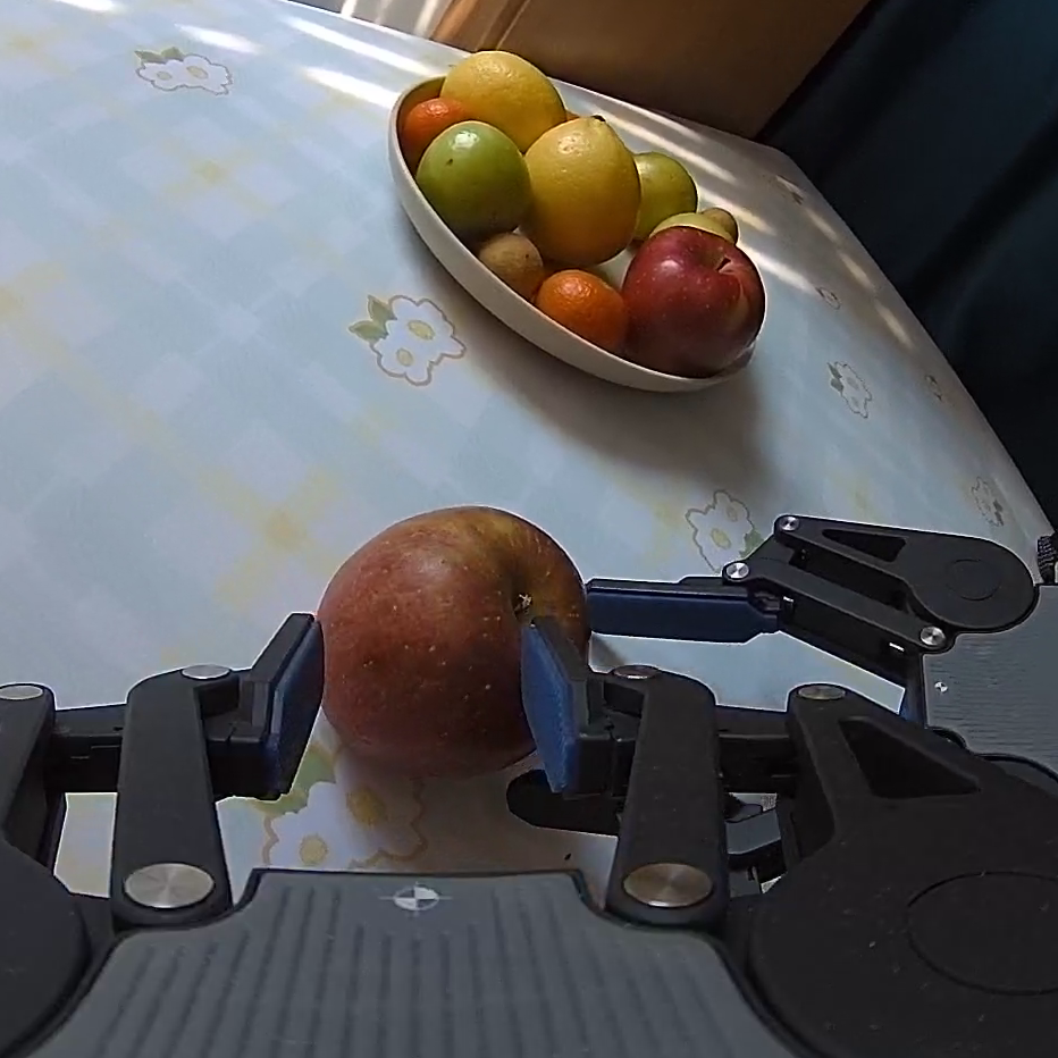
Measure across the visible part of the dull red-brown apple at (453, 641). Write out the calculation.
Real span ≈ 5.5 cm
Endpoints: (441, 509), (467, 775)
Span in pixels = √((467 - 441)² + (775 - 509)²) = 267 px
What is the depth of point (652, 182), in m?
0.39
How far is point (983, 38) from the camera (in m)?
0.57
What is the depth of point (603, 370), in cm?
31.2
